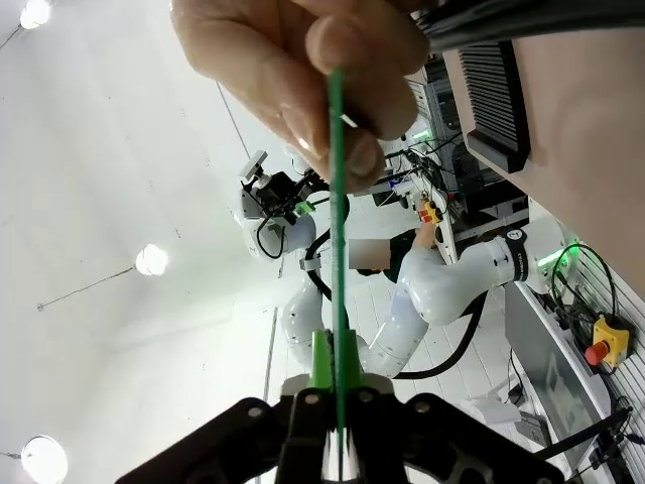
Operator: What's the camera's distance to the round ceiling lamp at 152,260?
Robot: 3.439 meters
